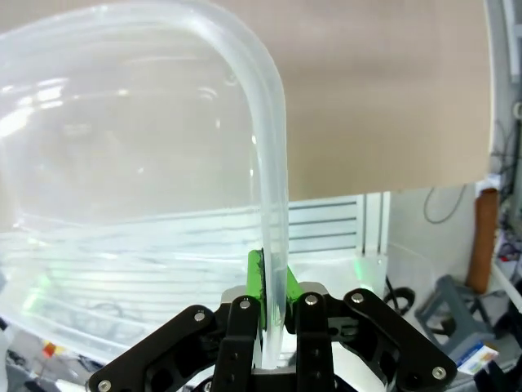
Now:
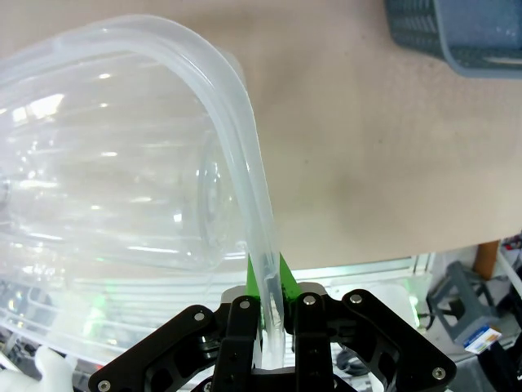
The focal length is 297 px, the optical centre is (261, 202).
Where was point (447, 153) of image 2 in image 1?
[336, 51]
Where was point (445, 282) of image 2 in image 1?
[435, 298]
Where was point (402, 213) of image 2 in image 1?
[291, 132]
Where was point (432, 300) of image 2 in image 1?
[421, 318]
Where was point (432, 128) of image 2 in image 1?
[308, 23]
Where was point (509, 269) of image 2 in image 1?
[506, 284]
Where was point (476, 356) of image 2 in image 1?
[473, 380]
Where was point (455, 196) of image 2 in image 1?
[363, 110]
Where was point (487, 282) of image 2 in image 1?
[482, 297]
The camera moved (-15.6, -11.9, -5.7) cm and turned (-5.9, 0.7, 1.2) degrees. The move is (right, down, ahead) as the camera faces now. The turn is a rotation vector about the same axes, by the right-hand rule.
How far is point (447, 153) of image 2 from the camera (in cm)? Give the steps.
Match in image 1: (336, 51)
Lens distortion: too large to triangulate
Estimated depth ≈ 30.6 cm
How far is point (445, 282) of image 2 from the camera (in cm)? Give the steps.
Match in image 1: (435, 298)
Lens distortion: too large to triangulate
Estimated depth ≈ 153.9 cm
